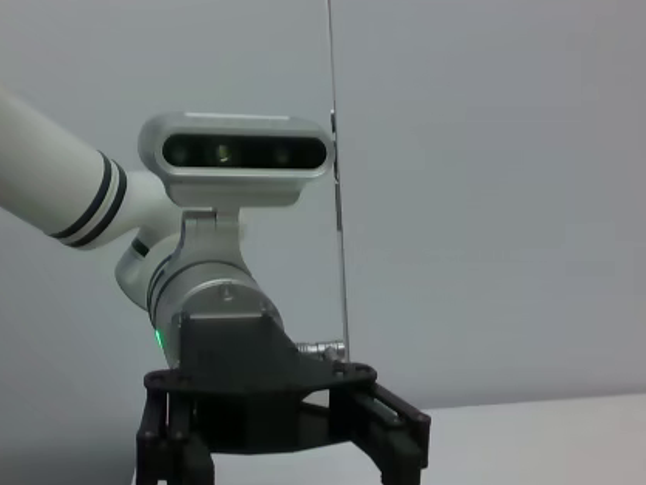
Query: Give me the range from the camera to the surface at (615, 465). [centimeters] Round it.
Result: The surface at (615, 465) is at a depth of 78 cm.
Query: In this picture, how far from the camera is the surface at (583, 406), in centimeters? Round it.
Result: Seen from the camera, the surface at (583, 406) lies at a depth of 91 cm.
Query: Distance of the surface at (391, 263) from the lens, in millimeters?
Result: In this image, the depth of the surface at (391, 263) is roughly 902 mm.
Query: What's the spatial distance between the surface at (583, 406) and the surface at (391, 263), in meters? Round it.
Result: Straight-line distance, the surface at (583, 406) to the surface at (391, 263): 0.23 m.
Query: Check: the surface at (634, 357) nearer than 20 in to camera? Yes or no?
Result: no
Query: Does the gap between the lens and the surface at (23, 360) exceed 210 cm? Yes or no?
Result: no
